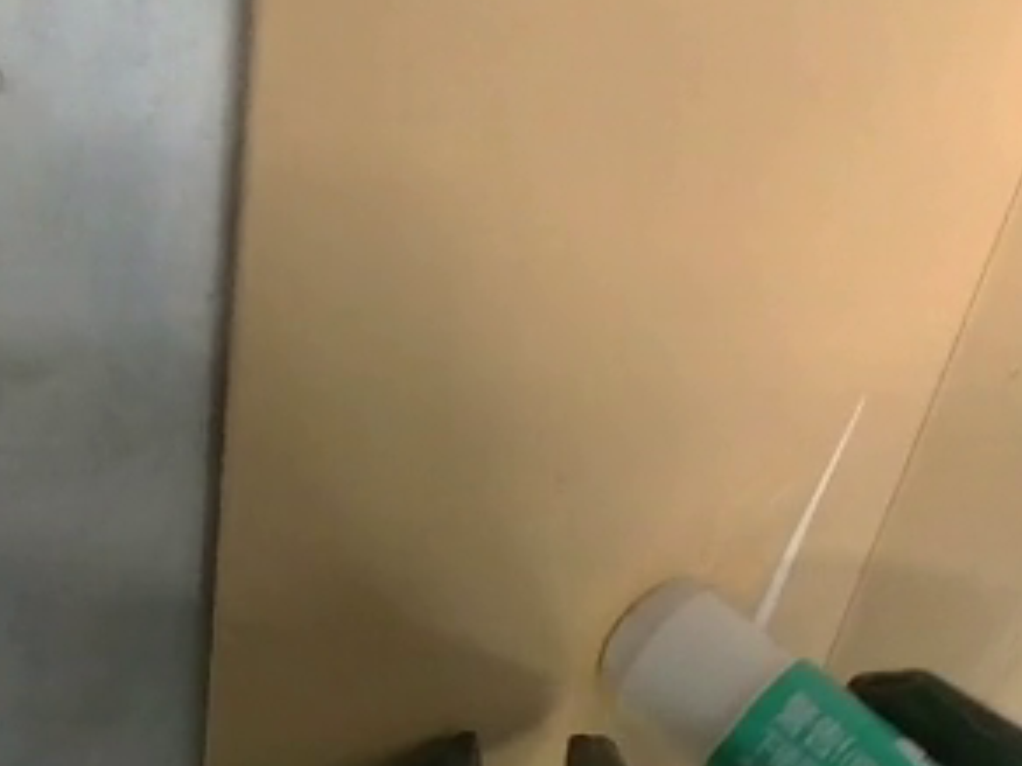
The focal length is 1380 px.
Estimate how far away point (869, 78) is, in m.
0.13
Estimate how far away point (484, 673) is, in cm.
14.5
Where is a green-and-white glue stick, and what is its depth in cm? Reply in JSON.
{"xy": [764, 715], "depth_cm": 15.1}
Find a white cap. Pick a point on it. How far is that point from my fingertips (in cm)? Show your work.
Where the fingertips would meet: pixel (516, 764), depth ≈ 14.9 cm
White cap: pixel (687, 662), depth ≈ 15.5 cm
Ahead = object depth - fingertip depth = 15.5 - 14.9 = 0.6 cm
Right of the fingertips ≈ 1.9 cm
Down from the fingertips ≈ -1.1 cm
Distance = √(ahead² + right² + down²) = √(0.6² + 1.9² + (-1.1)²) = 2.3 cm
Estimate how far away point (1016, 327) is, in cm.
18.7
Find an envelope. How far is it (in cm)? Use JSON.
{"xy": [750, 127], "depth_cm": 12.5}
